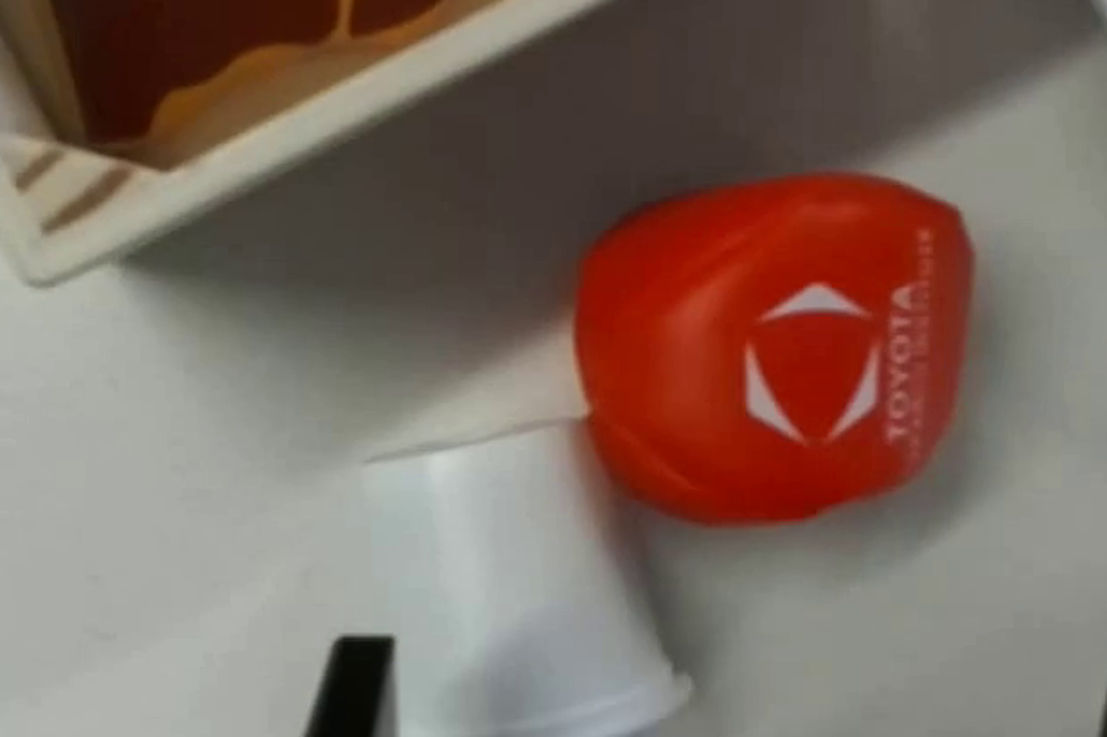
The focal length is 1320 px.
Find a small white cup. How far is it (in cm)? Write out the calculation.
Position in the image: (513, 604)
Opposite edges: (390, 623), (638, 571)
Size in the image = sqrt((638 - 390)^2 + (623 - 571)^2) = 253 px
Real size ≈ 4.2 cm
Distance = focal length * real size / size in the image = 1320 * 4.2 / 253 = 21.9 cm
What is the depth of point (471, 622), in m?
0.213
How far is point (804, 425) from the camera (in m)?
0.185
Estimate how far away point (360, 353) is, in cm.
21.4
